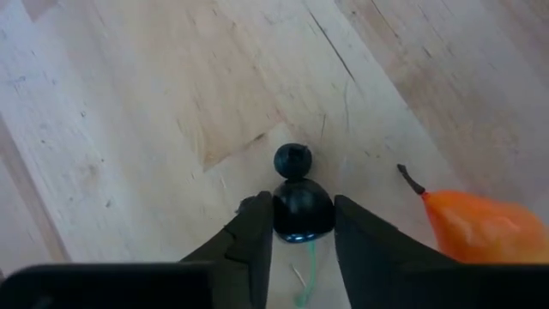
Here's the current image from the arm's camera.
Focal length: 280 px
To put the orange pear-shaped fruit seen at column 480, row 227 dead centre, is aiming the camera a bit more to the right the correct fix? yes
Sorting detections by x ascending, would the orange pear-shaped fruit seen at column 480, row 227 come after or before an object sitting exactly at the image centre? after
